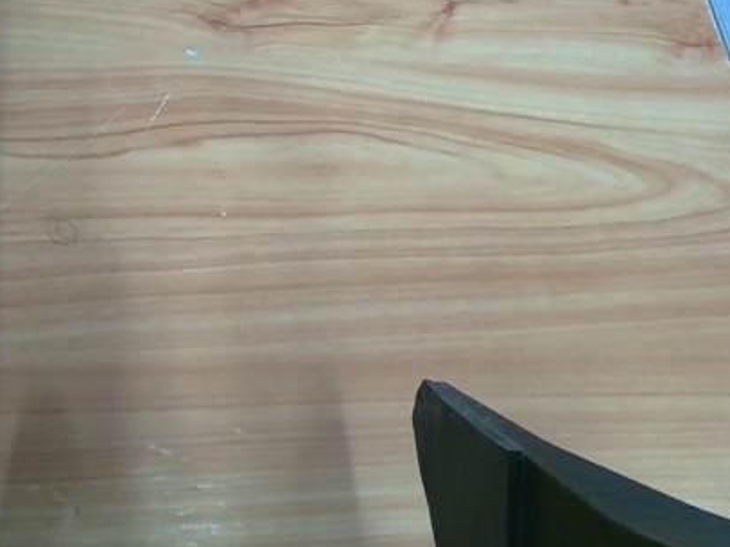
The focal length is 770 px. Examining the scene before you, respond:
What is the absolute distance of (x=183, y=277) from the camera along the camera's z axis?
196mm

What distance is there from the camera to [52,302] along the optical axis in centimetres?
18.1

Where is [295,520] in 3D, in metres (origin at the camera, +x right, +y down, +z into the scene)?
(-0.017, 0.059, 0.182)

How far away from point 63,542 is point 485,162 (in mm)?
161

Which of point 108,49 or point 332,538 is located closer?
point 332,538

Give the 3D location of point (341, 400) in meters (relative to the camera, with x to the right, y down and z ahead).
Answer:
(-0.007, 0.032, 0.198)

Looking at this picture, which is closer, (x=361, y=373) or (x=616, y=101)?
(x=361, y=373)

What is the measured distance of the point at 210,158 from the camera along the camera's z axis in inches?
8.36

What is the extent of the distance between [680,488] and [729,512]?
0.014 meters

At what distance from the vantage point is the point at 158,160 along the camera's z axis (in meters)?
0.207

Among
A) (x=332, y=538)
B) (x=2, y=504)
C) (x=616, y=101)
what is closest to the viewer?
(x=2, y=504)

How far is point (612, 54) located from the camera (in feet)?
0.914

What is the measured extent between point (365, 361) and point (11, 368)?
89mm

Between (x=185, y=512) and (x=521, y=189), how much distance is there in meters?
0.138

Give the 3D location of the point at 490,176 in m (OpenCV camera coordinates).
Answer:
(0.036, -0.029, 0.242)

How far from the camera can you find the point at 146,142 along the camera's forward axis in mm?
208

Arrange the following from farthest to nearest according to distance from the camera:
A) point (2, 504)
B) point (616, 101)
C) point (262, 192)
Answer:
point (616, 101)
point (262, 192)
point (2, 504)

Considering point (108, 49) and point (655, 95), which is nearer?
point (108, 49)

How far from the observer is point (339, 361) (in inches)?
7.95

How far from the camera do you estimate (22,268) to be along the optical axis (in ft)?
0.597

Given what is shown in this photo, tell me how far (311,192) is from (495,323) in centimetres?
6.3

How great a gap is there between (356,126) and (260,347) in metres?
0.076

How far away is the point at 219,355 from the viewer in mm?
191
